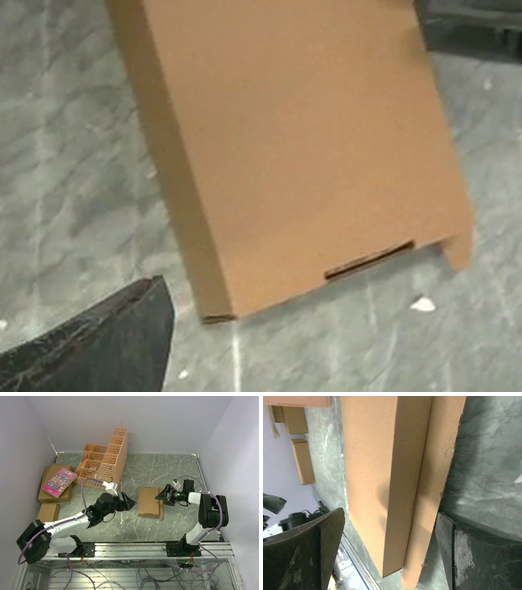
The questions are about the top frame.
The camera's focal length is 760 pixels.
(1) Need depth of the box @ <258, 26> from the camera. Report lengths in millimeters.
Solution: About 299 millimeters
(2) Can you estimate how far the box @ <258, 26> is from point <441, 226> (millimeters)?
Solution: About 119 millimeters
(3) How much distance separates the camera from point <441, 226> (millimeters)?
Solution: About 335 millimeters
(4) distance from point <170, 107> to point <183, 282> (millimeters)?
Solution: About 67 millimeters
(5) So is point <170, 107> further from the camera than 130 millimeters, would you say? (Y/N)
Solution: Y
